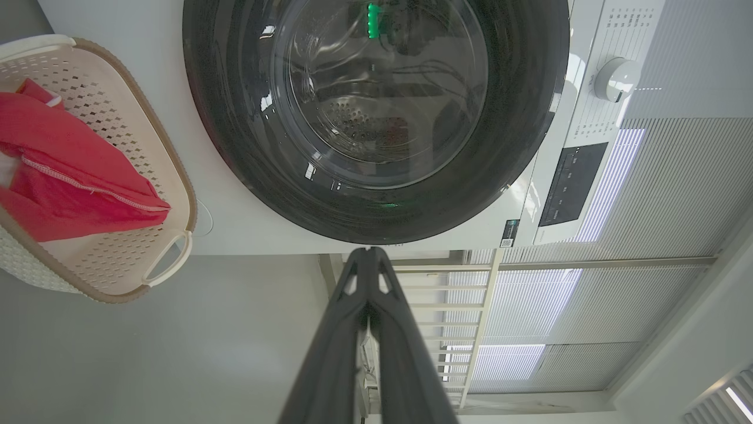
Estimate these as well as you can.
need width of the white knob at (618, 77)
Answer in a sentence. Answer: The span of the white knob at (618, 77) from edge to edge is 2.1 inches.
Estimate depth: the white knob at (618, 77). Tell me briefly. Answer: The depth at the white knob at (618, 77) is 15.4 inches.
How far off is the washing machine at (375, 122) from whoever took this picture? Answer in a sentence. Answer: Along the camera's viewing axis, the washing machine at (375, 122) is 18.6 inches out.
